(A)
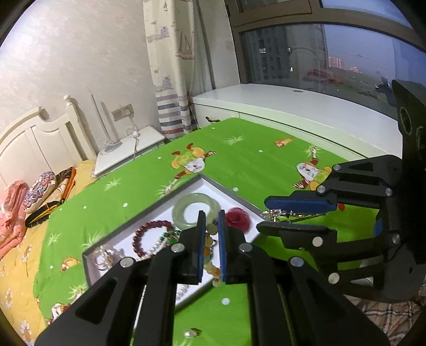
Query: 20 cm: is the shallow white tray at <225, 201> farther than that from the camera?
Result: Yes
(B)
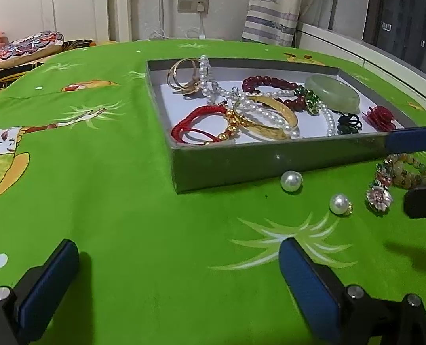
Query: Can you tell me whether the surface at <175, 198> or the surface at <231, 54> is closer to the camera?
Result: surface at <175, 198>
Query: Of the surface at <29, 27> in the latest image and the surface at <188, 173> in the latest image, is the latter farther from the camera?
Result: No
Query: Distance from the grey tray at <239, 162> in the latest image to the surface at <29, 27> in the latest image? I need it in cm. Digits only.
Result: 155.2
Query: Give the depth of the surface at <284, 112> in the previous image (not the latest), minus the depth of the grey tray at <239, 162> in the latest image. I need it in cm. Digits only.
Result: 29.5
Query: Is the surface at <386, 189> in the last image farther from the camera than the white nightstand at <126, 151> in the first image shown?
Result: No
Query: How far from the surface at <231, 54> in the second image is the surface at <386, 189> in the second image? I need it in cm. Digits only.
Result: 35.8
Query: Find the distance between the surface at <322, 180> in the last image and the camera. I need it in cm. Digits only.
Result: 16.8
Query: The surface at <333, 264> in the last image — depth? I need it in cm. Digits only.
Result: 11.6
